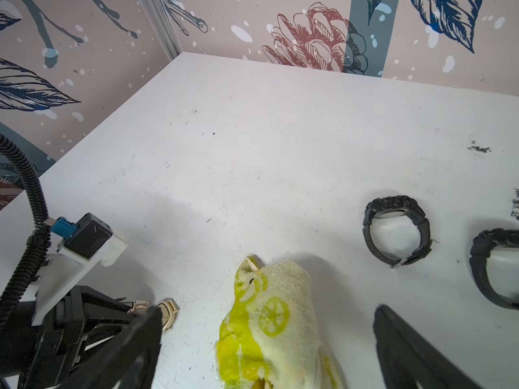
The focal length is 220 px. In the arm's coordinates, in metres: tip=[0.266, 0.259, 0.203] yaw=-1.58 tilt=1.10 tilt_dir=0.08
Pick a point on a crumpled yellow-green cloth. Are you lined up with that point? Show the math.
Crumpled yellow-green cloth: pixel (272, 320)
Spot straight below the gripper: (292, 338)
Gap right in the image ≈ -0.018 m
Gap up in the image ≈ 0.013 m
Image right, in the arm's axes = (cos(yaw), sin(yaw)) = (cos(-1.58), sin(-1.58)) = (-0.009, -1.000)
Image up, in the arm's axes = (-sin(yaw), cos(yaw)) = (1.000, -0.009)
Move = gap right × image right + gap up × image up = -0.018 × (-0.009, -1.000) + 0.013 × (1.000, -0.009) = (0.013, 0.018) m
New position = tip + move = (0.266, 0.259) + (0.013, 0.018) = (0.279, 0.277) m
Length of the move = √(0.013² + 0.018²) = 0.022 m
Lined up (within 0.02 m)? 0.022 ≥ 0.02, so no
